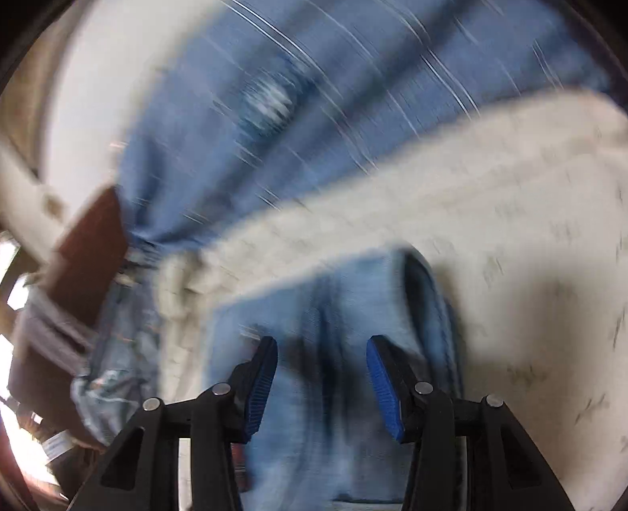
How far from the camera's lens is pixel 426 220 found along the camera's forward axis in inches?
7.98

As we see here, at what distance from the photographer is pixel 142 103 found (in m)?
0.398

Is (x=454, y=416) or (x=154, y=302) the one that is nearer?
(x=454, y=416)

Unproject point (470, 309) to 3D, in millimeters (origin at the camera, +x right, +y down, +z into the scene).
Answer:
(100, 33, 132)

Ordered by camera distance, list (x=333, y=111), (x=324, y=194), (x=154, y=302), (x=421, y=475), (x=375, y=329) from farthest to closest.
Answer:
(x=154, y=302)
(x=324, y=194)
(x=333, y=111)
(x=375, y=329)
(x=421, y=475)

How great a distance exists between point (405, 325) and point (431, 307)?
0.025 metres

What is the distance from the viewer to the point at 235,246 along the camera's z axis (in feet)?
1.434

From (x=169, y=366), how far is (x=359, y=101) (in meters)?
0.522

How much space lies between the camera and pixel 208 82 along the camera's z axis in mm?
327

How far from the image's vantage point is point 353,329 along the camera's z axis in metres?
0.111

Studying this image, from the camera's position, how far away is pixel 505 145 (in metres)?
0.170

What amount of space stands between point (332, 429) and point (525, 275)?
0.485ft

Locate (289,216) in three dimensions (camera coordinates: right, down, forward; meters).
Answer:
(-0.039, -0.060, 0.379)

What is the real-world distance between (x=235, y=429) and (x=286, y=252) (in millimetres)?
280

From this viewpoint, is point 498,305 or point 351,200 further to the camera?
point 351,200

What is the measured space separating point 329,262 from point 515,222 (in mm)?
186

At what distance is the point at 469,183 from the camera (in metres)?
0.186

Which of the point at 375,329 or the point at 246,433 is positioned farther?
the point at 375,329

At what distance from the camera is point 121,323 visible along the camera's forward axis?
425 mm

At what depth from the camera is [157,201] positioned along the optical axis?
50.1cm

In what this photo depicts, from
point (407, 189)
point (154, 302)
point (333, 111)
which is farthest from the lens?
point (154, 302)

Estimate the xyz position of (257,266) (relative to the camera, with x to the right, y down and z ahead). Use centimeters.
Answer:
(-9.0, 1.6, 37.9)

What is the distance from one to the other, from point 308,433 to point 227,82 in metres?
0.468
